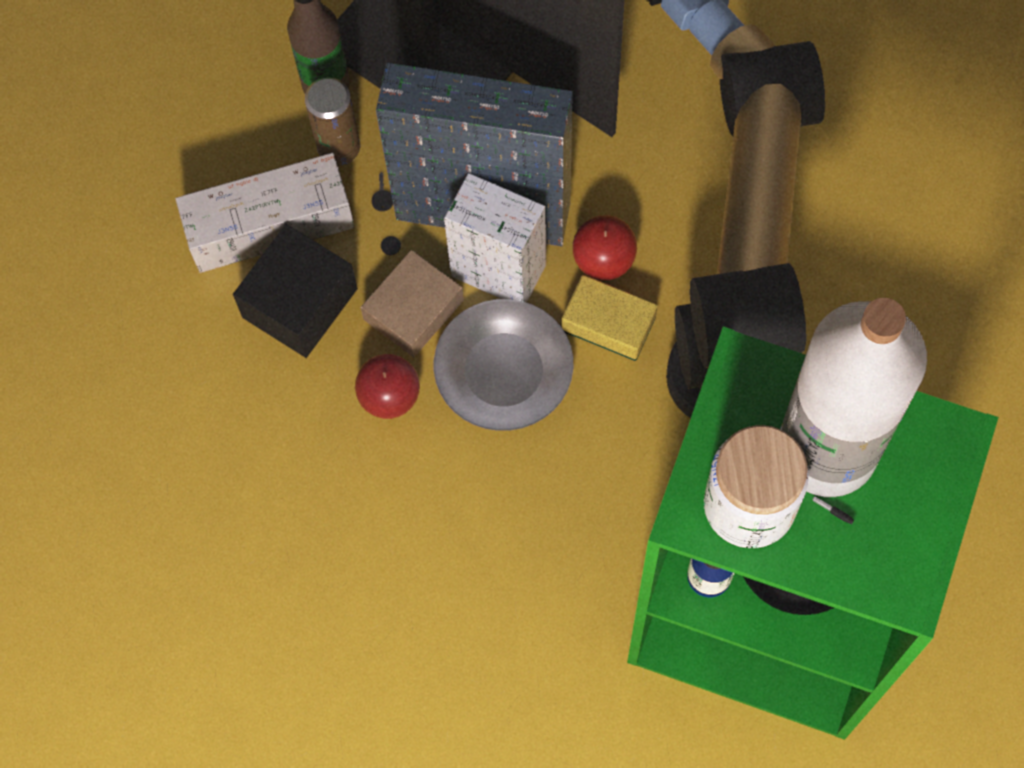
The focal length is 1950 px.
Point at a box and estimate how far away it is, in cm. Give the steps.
Position in the image: (412, 303)
Opposite edges: (384, 335), (440, 271)
Span in pixels = sqrt((440 - 384)**2 + (335 - 271)**2) = 85 px
Physical span ~ 10.0 cm
Depth = focal length * physical span / span in pixels = 1950 * 10.0 / 85 = 229.4 cm
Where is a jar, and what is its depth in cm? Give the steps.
Position in the image: (756, 486)
Opposite edges: (710, 471), (801, 501)
Span in pixels = sqrt((801 - 710)**2 + (501 - 471)**2) = 96 px
Physical span ~ 7.7 cm
Depth = focal length * physical span / span in pixels = 1950 * 7.7 / 96 = 156.4 cm
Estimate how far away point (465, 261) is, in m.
2.260
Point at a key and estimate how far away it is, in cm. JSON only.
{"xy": [382, 197], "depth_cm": 236.2}
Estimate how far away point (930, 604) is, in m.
1.645
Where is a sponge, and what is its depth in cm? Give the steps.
Position in the image: (609, 317)
Opposite edges: (570, 301), (648, 333)
Span in pixels = sqrt((648 - 570)**2 + (333 - 301)**2) = 84 px
Physical span ~ 9.9 cm
Depth = focal length * physical span / span in pixels = 1950 * 9.9 / 84 = 229.8 cm
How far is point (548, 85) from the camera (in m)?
2.287
